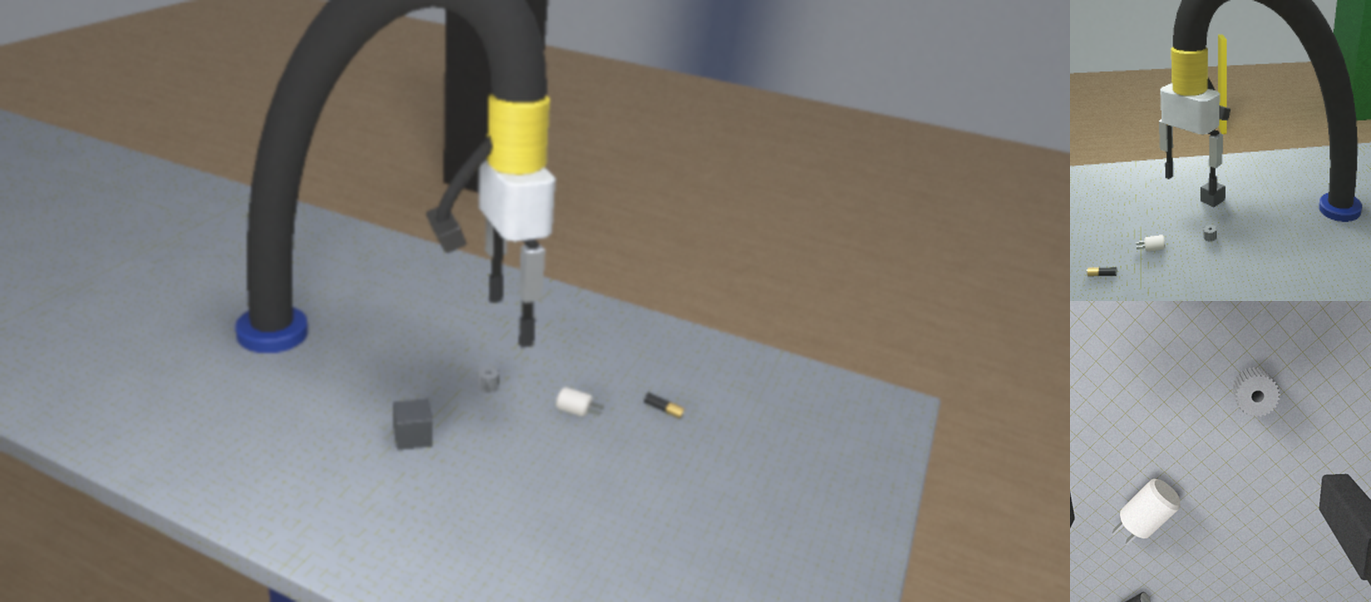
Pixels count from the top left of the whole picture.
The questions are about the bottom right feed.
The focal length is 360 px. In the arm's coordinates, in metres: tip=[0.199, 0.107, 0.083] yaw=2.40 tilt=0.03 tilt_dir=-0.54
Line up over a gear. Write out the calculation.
Gear: at (1258, 398)
Going straight down, the gripper lands at: (1197, 402)
Offset right in the image ≈ 0.038 m
Offset up in the image ≈ 0.005 m
Image right, in the arm's axes = (cos(yaw), sin(yaw)) = (cos(2.40), sin(2.40)) = (-0.737, 0.675)
Image up, in the arm's axes = (-sin(yaw), cos(yaw)) = (-0.675, -0.737)
Move = offset right * image right + offset up * image up = 0.038 * (-0.737, 0.675) + 0.005 * (-0.675, -0.737) = (-0.031, 0.022) m
Goal = tip + move = (0.199, 0.107) + (-0.031, 0.022) = (0.168, 0.129) m
Length of the move = sqrt((-0.031)^2 + 0.022^2) = 0.038 m
Already lined up (within 0.02 m)? 0.038 >= 0.02, so no
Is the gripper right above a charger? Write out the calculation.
Charger: at (1149, 510)
Going straight down, the gripper lands at: (1197, 402)
Offset right in the image ≈ -0.034 m
Offset up in the image ≈ -0.066 m
Image right, in the arm's axes = (cos(yaw), sin(yaw)) = (cos(2.40), sin(2.40)) = (-0.737, 0.675)
Image up, in the arm's axes = (-sin(yaw), cos(yaw)) = (-0.675, -0.737)
Move = offset right * image right + offset up * image up = -0.034 * (-0.737, 0.675) + (-0.066) * (-0.675, -0.737) = (0.070, 0.026) m
Goal = tip + move = (0.199, 0.107) + (0.070, 0.026) = (0.269, 0.133) m
Length of the move = sqrt(0.070^2 + 0.026^2) = 0.075 m
Lined up (within 0.02 m)? 0.075 >= 0.02, so no
